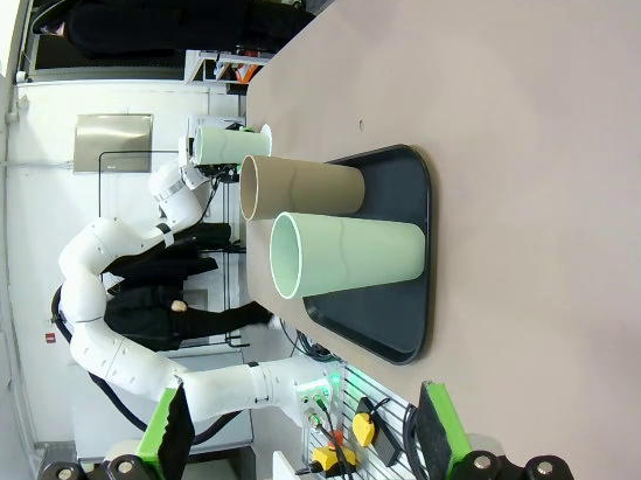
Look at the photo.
Measure the pale mint green cup @ (x=320, y=252) for me, longest side. Use mm. Leave out the unit.
Answer:
169
Quick check: width of the pale mint green cup @ (x=320, y=252), in mm? Leave out the unit.
Answer:
70
